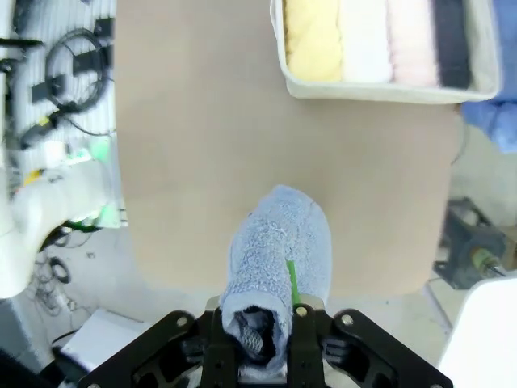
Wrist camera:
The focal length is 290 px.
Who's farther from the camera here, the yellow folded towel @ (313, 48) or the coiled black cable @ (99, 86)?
The coiled black cable
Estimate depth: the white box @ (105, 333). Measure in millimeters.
Approx. 1646 millimetres
